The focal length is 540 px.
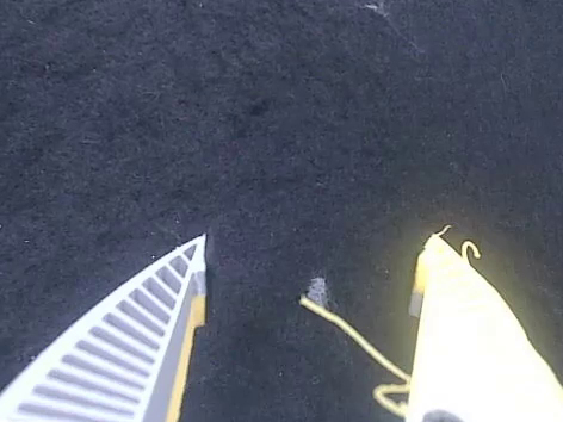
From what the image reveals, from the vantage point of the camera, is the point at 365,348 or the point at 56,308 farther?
the point at 365,348

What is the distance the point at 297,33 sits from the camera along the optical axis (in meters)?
0.240

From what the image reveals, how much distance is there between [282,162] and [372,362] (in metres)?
0.082

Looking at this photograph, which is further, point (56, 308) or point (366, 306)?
point (366, 306)

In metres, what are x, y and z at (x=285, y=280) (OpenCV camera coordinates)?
(0.001, 0.025, 0.197)

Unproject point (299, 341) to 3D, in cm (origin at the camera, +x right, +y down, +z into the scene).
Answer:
(0.6, 4.5, 19.2)

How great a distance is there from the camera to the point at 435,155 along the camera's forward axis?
24.8cm

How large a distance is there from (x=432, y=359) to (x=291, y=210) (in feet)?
0.384

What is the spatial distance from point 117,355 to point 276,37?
0.570ft

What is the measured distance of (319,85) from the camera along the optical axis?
234 mm

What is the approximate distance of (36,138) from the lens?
178mm

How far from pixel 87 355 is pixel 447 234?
0.578ft

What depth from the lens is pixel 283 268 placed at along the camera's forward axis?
19.8 centimetres

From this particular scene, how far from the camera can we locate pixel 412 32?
0.890 feet

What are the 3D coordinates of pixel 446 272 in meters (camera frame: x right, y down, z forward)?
(0.037, 0.014, 0.124)

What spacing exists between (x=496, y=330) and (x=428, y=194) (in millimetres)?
140

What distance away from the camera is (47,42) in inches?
7.52

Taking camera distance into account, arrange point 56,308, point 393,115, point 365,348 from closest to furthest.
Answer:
point 56,308
point 365,348
point 393,115

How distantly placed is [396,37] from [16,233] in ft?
0.636

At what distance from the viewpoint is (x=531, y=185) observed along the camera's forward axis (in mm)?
268

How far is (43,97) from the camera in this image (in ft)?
0.602

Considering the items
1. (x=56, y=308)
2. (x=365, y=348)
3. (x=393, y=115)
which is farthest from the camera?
(x=393, y=115)
